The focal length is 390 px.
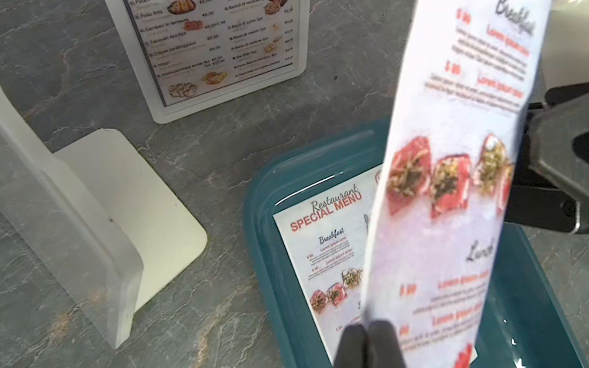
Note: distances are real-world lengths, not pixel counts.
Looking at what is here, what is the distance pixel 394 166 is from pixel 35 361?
1.247ft

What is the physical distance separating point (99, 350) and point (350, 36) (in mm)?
393

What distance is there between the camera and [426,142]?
9.7 centimetres

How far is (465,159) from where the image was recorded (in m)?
0.109

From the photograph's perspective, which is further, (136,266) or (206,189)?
(206,189)

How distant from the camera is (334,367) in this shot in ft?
0.272

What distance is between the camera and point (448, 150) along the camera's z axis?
10.3cm

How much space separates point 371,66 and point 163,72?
24.4 centimetres

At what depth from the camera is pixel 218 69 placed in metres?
0.398

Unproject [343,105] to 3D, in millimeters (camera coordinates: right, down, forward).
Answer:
(61, -89, 462)

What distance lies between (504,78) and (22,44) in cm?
46.8

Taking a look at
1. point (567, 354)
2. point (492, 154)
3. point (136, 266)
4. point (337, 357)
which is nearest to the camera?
point (337, 357)

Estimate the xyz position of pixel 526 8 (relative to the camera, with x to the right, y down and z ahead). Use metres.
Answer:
(0.072, -0.051, 0.108)

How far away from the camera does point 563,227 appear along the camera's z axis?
14.0 centimetres

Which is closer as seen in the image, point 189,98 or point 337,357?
point 337,357

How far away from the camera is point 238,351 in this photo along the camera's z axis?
39.1cm

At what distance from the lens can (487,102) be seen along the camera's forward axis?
108 mm

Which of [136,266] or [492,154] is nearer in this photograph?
[492,154]

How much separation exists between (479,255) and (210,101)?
351 millimetres

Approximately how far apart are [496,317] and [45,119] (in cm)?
49.2

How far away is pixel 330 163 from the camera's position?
0.418m

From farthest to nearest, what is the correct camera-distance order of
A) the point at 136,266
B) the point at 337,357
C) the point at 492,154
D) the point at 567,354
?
the point at 567,354 > the point at 136,266 > the point at 492,154 > the point at 337,357

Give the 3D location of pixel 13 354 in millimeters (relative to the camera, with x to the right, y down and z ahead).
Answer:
(-214, 120, 371)
